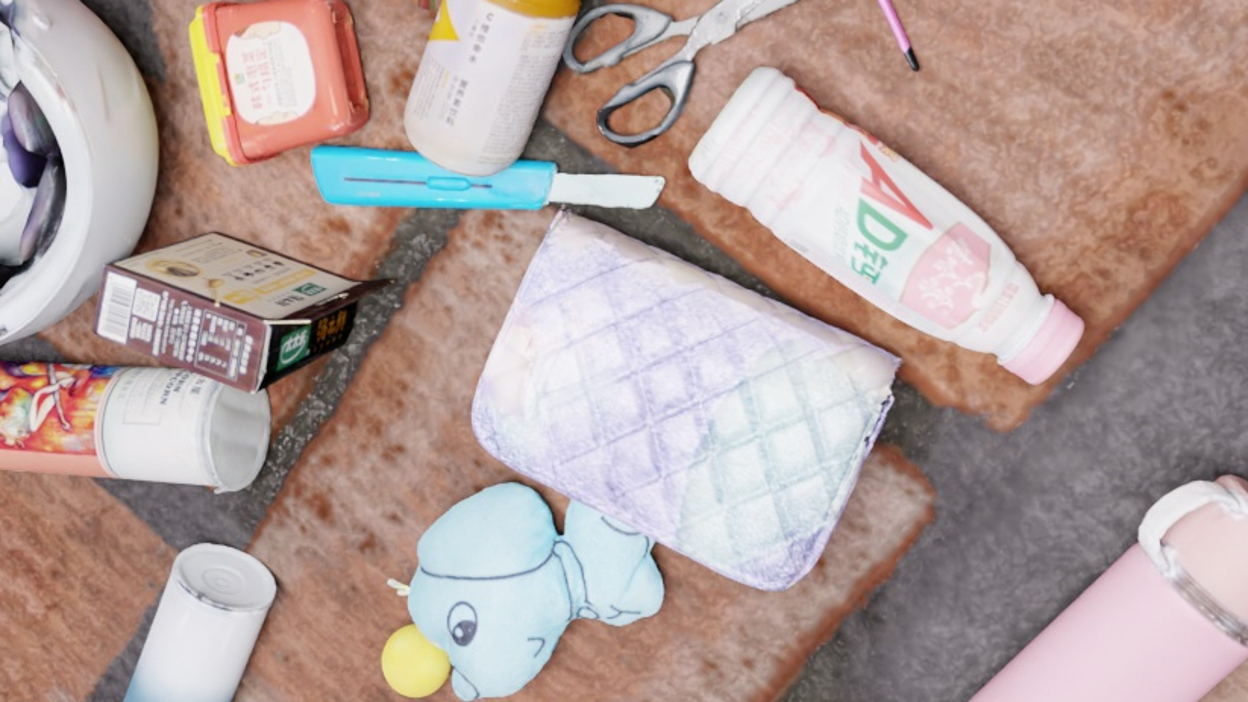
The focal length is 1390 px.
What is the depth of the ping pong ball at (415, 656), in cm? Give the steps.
Opposite edges: (386, 639), (441, 688)
Actual span ≈ 4.2 cm
Apparent span = √((441 − 386)² + (688 − 639)²) = 74 px
Distance = focal length × actual span ÷ apparent span = 1390 × 4.2 ÷ 74 = 78.9 cm
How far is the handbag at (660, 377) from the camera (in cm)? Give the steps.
Opposite edges: (502, 322), (857, 480)
Actual span ≈ 20.0 cm
Apparent span = √((857 − 502)² + (480 − 322)²) = 389 px
Distance = focal length × actual span ÷ apparent span = 1390 × 20.0 ÷ 389 = 71.5 cm
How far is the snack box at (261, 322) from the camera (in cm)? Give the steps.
Opposite edges: (105, 272), (347, 339)
Actual span ≈ 14.0 cm
Apparent span = √((347 − 105)² + (339 − 272)²) = 251 px
Distance = focal length × actual span ÷ apparent span = 1390 × 14.0 ÷ 251 = 77.5 cm
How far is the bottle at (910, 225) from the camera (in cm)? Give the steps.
Opposite edges: (720, 111), (1064, 361)
Actual span ≈ 20.7 cm
Apparent span = √((1064 − 720)² + (361 − 111)²) = 425 px
Distance = focal length × actual span ÷ apparent span = 1390 × 20.7 ÷ 425 = 67.7 cm
